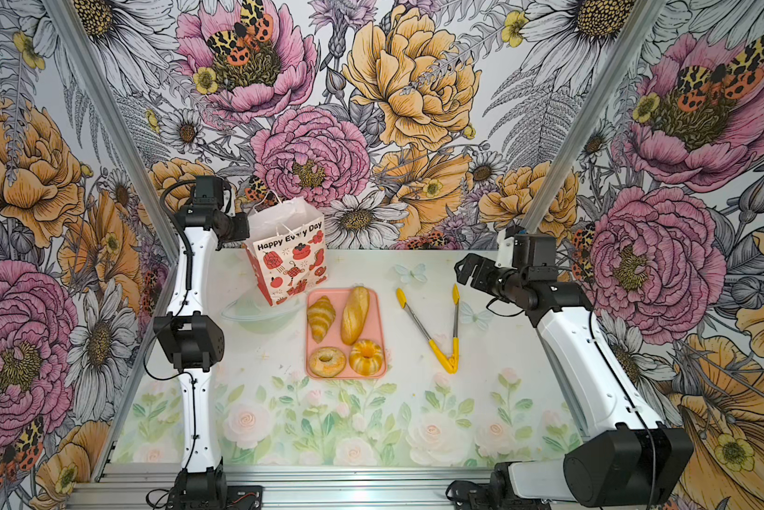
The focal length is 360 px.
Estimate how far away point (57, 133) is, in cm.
73.4
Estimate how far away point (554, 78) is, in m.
0.85
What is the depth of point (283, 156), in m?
1.00
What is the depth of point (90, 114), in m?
0.84
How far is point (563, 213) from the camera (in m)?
1.02
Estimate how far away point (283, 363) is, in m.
0.97
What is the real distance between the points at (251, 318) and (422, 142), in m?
0.70
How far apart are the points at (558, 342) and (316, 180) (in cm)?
77.0
